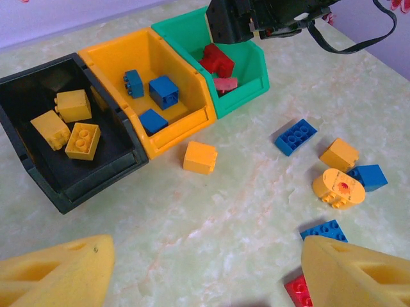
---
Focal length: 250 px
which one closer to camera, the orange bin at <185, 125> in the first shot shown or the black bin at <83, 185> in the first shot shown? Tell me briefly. Looks like the black bin.
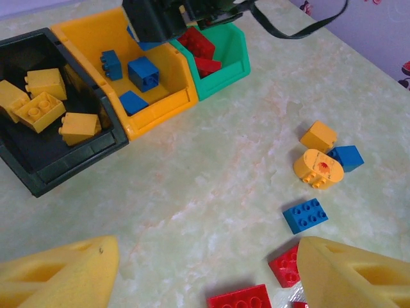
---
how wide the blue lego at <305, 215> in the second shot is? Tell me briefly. Just about 32 mm.
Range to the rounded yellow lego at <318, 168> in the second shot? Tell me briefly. Roughly 356 mm.
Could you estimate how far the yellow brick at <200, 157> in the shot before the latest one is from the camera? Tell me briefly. Roughly 346 mm from the viewpoint.
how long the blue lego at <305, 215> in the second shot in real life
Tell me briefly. Best guess, 51 mm.
